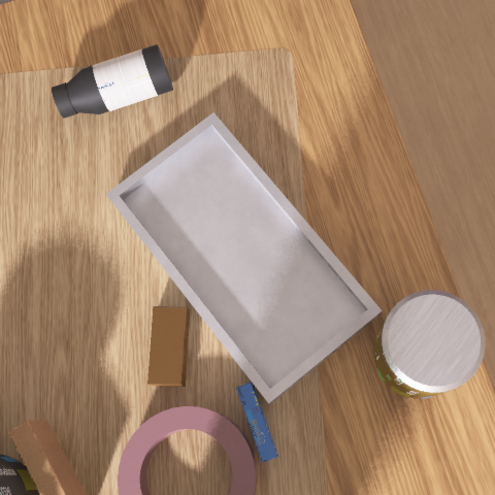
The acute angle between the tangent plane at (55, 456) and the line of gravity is 0 degrees.
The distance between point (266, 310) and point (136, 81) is 24 cm.
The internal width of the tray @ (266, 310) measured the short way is 11 cm.
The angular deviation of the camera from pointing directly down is 15 degrees.
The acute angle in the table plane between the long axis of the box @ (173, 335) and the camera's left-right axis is 88 degrees.
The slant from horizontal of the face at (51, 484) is 0 degrees.
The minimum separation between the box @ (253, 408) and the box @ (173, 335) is 5 cm.
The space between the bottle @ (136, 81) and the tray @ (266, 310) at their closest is 4 cm.
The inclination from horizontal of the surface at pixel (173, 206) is 0 degrees.
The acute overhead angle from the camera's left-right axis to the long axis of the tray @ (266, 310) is 52 degrees.
